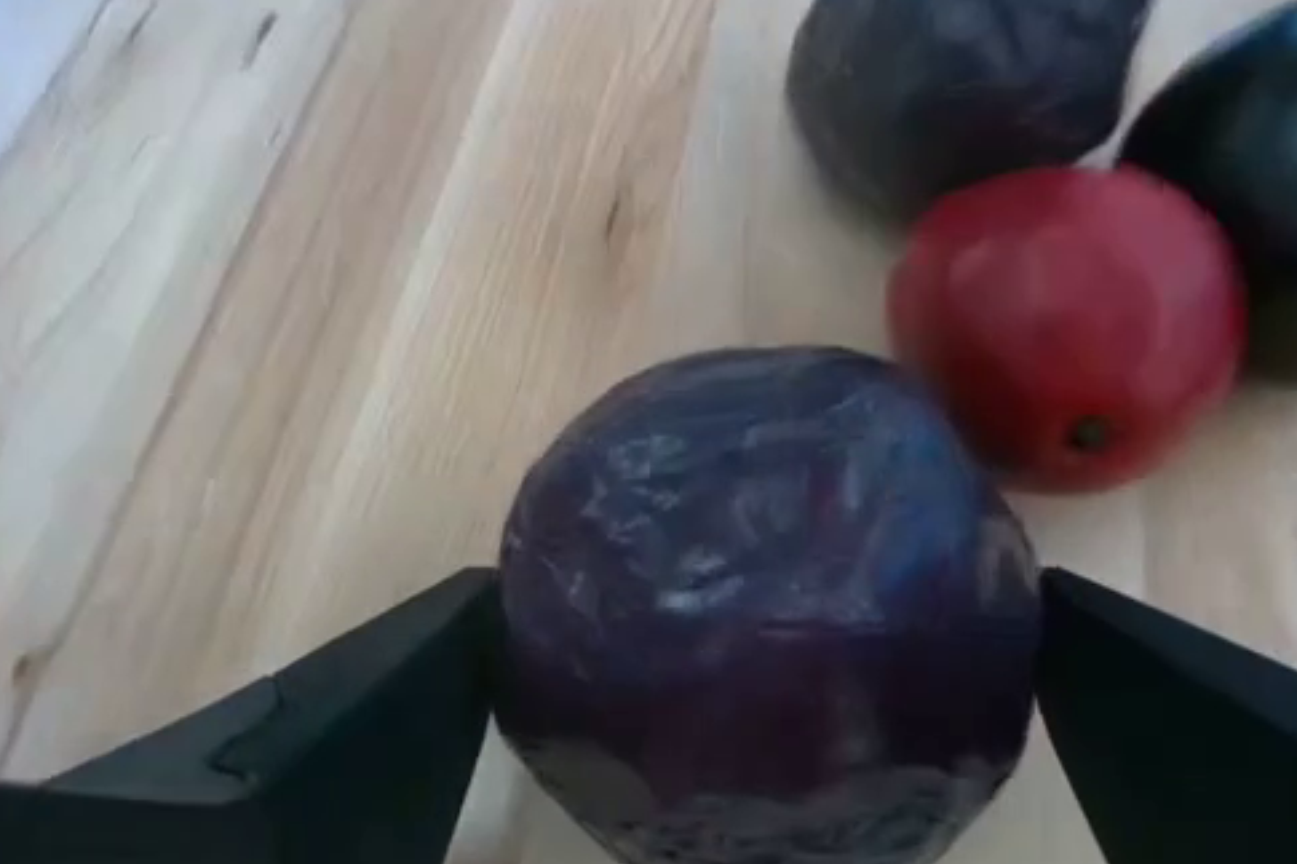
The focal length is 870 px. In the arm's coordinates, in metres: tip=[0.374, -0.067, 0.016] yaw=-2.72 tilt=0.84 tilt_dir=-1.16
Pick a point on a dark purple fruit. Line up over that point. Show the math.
Dark purple fruit: pixel (760, 501)
Going straight down, the gripper lands at: (778, 606)
Error right in the picture ≈ -0.004 m
Error up in the picture ≈ 0.001 m
Picture right, in the arm's axes = (cos(yaw), sin(yaw)) = (cos(-2.72), sin(-2.72)) = (-0.912, -0.409)
Picture up, in the arm's axes = (-sin(yaw), cos(yaw)) = (0.409, -0.912)
Move = error right × picture right + error up × picture up = -0.004 × (-0.912, -0.409) + 0.001 × (0.409, -0.912) = (0.004, 0.001) m
Goal = tip + move = (0.374, -0.067) + (0.004, 0.001) = (0.378, -0.066) m
Length of the move = √(0.004² + 0.001²) = 0.004 m
Lined up before the move (within 0.02 m)? 0.004 < 0.02, so yes
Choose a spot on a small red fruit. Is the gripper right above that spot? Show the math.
Small red fruit: pixel (1071, 314)
Going straight down, the gripper lands at: (778, 606)
Error right in the picture ≈ 0.037 m
Error up in the picture ≈ 0.032 m
Picture right, in the arm's axes = (cos(yaw), sin(yaw)) = (cos(-2.72), sin(-2.72)) = (-0.912, -0.409)
Picture up, in the arm's axes = (-sin(yaw), cos(yaw)) = (0.409, -0.912)
Move = error right × picture right + error up × picture up = 0.037 × (-0.912, -0.409) + 0.032 × (0.409, -0.912) = (-0.021, -0.044) m
Goal = tip + move = (0.374, -0.067) + (-0.021, -0.044) = (0.353, -0.111) m
Length of the move = √((-0.021)² + (-0.044)²) = 0.049 m
Lined up (within 0.02 m)? 0.049 ≥ 0.02, so no
